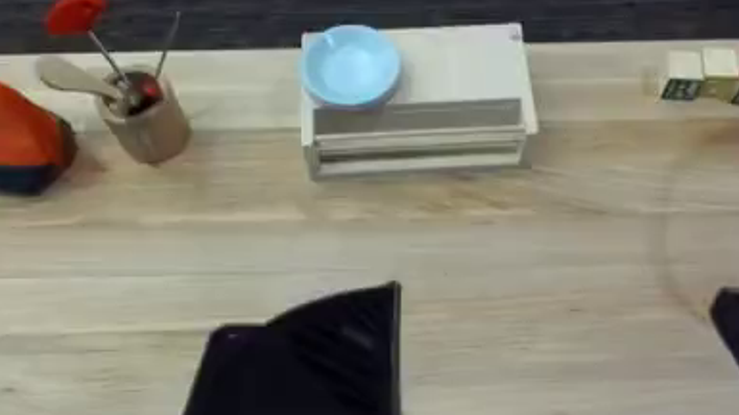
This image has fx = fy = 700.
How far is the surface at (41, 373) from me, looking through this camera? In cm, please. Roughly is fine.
I'd say 53 cm.
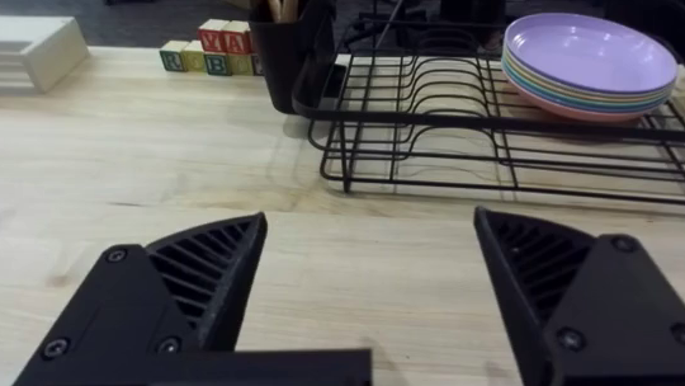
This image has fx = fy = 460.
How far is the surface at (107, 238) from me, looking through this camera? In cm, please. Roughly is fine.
I'd say 40 cm.
